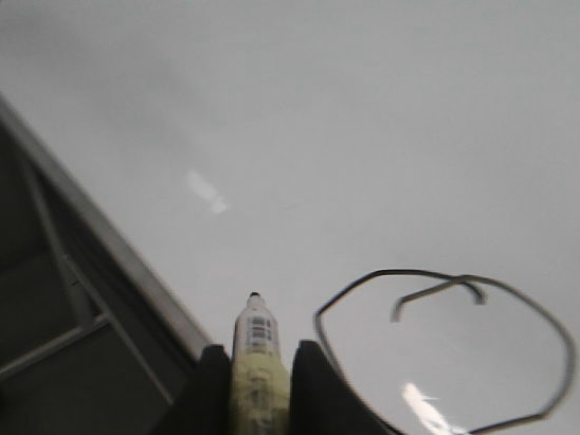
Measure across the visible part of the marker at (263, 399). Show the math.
Physical size: about 1.1 cm
Edge pixels: (230, 400), (288, 399)
Size in pixels = sqrt((288 - 230)^2 + (400 - 399)^2) = 58 px
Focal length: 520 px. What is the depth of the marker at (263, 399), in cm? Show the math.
Depth = focal length * physical size / size in pixels = 520 * 1.1 / 58 = 9.9 cm
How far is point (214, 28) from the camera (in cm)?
46.0
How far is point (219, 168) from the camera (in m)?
0.437
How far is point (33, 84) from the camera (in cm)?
56.5
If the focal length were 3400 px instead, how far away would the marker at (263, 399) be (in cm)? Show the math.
Depth = focal length * physical size / size in pixels = 3400 * 1.1 / 58 = 64.5 cm
